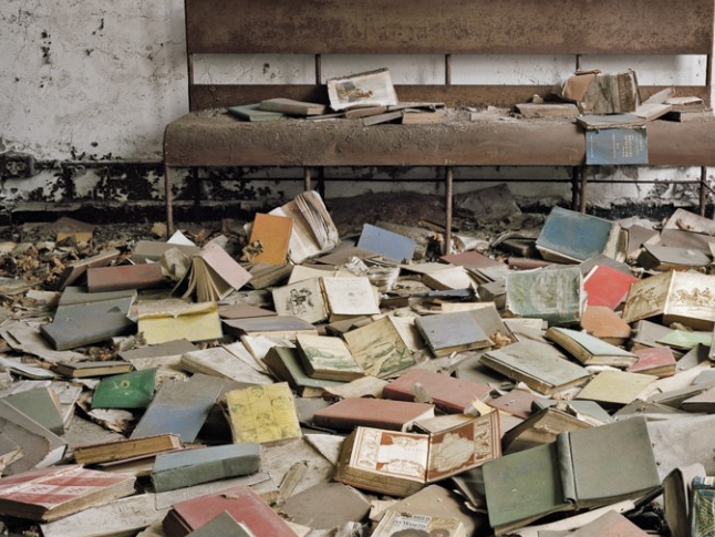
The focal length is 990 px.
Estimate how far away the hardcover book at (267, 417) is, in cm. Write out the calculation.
Endpoints: (226, 413), (297, 413)
Physical span ≈ 23.0 cm
Span in pixels = 297 - 226 = 71 px
Distance = focal length * physical span / span in pixels = 990 * 23.0 / 71 = 320.7 cm
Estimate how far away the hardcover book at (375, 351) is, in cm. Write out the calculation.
Endpoints: (364, 324), (396, 376)
Physical span ≈ 23.8 cm
Span in pixels = sqrt((396 - 364)^2 + (376 - 324)^2) = 61 px
Distance = focal length * physical span / span in pixels = 990 * 23.8 / 61 = 386.3 cm
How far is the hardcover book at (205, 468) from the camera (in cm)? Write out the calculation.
Endpoints: (150, 476), (261, 454)
Physical span ≈ 32.3 cm
Span in pixels = sqrt((261 - 150)^2 + (476 - 454)^2) = 113 px
Distance = focal length * physical span / span in pixels = 990 * 32.3 / 113 = 283.0 cm
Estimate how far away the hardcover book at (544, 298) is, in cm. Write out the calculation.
Endpoints: (504, 295), (585, 295)
Physical span ≈ 35.5 cm
Span in pixels = 585 - 504 = 81 px
Distance = focal length * physical span / span in pixels = 990 * 35.5 / 81 = 433.9 cm
